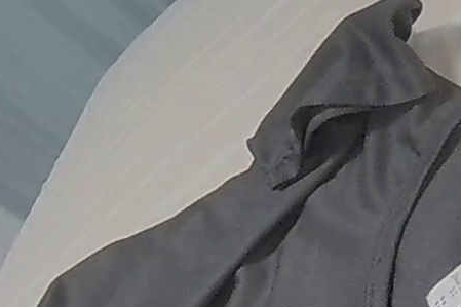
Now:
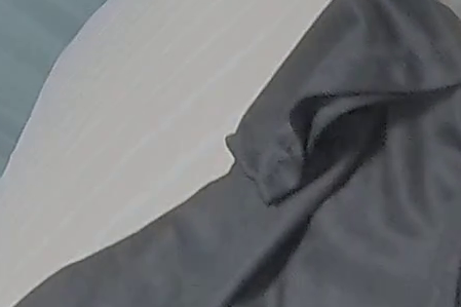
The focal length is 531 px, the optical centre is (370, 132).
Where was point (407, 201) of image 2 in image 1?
[372, 186]
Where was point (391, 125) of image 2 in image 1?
[368, 132]
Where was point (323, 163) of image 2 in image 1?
[317, 160]
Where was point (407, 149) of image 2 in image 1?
[377, 149]
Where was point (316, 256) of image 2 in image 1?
[307, 226]
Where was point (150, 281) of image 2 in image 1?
[180, 254]
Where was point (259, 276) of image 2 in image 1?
[263, 243]
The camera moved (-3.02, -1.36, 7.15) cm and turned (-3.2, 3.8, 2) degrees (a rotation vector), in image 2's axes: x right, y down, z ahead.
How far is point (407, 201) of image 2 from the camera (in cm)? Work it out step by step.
Match in image 1: (372, 186)
Lens distortion: small
Without the rotation = (372, 186) rotated by (3.2, -3.8, -2) degrees = (338, 157)
Disparity in x = 338 - 407 = -69 px
Pixels from centre = 338 - 370 = -32 px
Depth = (focal length * move right - pixels from centre * move ahead) / disparity = (531 * (-3.02) - (-32) * 7.15) / (-69) = (-1603.62 - (-228.8)) / (-69) = -1374.82 / (-69) = 19.9 cm
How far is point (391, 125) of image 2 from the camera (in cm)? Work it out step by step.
Match in image 1: (368, 132)
Lens distortion: small
Without the rotation = (368, 132) rotated by (3.2, -3.8, -2) degrees = (332, 103)
Disparity in x = 332 - 391 = -59 px
Pixels from centre = 332 - 370 = -38 px
Depth = (focal length * move right - pixels from centre * move ahead) / disparity = (531 * (-3.02) - (-38) * 7.15) / (-59) = (-1603.62 - (-271.7)) / (-59) = -1331.92 / (-59) = 22.6 cm
